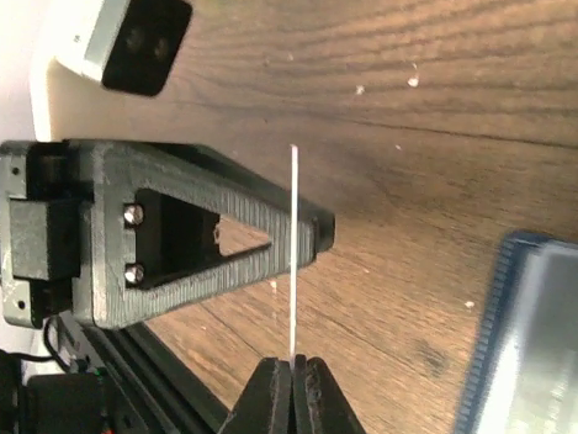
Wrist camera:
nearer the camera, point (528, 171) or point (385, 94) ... Point (528, 171).
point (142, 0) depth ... 16.7 centimeters.
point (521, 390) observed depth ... 16.4 centimeters.
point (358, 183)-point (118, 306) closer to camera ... Point (118, 306).
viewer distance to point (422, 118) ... 21.2 centimeters.
